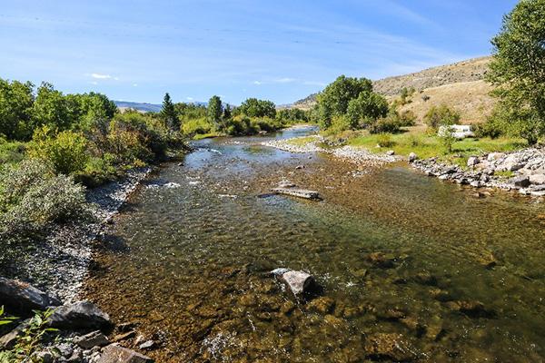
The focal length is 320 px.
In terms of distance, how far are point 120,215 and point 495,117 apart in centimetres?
4083

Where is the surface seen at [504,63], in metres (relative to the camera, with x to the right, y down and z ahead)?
(24.10, -12.31, 33.69)

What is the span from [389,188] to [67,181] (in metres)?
24.4

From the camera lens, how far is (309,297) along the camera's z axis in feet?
39.6

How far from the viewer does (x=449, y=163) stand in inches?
1449

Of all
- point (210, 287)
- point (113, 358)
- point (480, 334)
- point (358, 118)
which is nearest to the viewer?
point (113, 358)

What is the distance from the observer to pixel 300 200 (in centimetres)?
2544

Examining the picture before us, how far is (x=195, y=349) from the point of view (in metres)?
9.48

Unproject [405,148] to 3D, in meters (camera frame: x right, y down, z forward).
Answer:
(19.89, -4.95, 48.47)

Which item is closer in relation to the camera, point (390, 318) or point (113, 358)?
point (113, 358)

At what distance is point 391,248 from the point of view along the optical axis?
16.3m

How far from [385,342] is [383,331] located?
0.49m

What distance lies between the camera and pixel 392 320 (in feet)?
35.3

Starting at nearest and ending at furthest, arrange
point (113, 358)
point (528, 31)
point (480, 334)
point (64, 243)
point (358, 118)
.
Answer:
point (113, 358), point (480, 334), point (64, 243), point (528, 31), point (358, 118)

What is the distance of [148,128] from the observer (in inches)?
1921

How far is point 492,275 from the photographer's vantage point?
13.6m

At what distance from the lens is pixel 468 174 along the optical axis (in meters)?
31.7

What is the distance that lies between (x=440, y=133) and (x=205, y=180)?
31515 mm

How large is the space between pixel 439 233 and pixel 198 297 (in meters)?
13.7

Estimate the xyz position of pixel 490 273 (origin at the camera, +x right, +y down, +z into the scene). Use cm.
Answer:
(929, 392, 1379)

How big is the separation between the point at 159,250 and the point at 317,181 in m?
19.2

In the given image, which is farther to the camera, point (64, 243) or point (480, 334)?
point (64, 243)

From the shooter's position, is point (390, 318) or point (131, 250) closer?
point (390, 318)
